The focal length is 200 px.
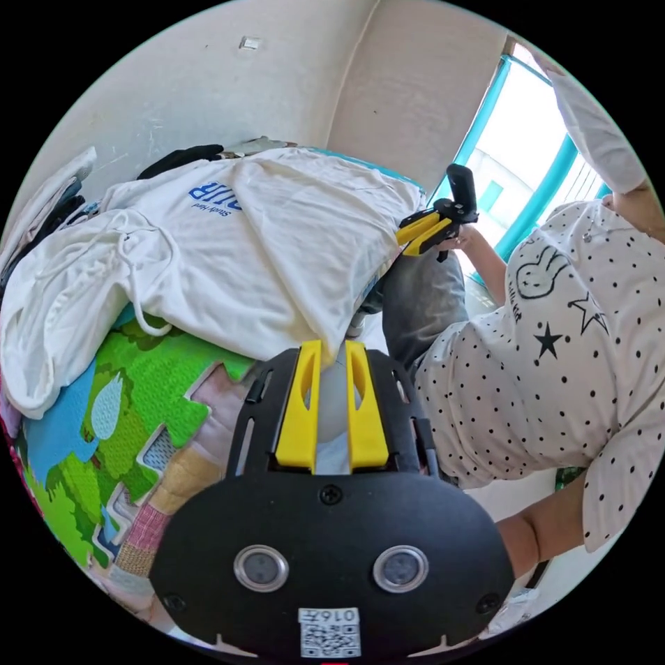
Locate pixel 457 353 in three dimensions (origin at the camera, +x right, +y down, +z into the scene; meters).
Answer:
(0.215, 0.035, 0.297)

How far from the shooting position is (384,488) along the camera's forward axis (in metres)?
0.044

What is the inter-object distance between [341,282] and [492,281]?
0.341 metres

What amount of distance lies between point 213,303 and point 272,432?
6.68 inches

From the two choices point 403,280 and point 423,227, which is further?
point 403,280

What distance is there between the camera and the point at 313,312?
216mm

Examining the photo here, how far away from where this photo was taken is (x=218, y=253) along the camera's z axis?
22.0 cm

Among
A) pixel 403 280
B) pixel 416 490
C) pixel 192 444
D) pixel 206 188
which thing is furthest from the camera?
pixel 403 280

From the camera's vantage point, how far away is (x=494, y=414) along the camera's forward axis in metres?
0.206

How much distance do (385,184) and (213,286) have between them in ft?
1.717

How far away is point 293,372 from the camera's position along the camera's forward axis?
3.72 inches

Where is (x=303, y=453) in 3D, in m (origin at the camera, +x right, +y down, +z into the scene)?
(-0.010, 0.042, 0.060)

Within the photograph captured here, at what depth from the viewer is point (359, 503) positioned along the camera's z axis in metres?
0.041

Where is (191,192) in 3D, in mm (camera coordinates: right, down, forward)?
(-312, -311, 303)

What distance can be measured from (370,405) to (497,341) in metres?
0.271

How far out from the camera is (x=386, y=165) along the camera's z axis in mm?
1270

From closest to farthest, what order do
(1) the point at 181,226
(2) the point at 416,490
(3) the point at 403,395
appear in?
1. (2) the point at 416,490
2. (3) the point at 403,395
3. (1) the point at 181,226

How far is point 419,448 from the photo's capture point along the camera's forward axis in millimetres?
61

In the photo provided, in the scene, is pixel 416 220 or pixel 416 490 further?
pixel 416 220

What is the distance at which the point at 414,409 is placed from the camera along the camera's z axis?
74 millimetres

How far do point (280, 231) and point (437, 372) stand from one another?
13.89 inches

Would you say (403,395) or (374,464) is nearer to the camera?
(374,464)

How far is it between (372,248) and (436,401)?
0.282m
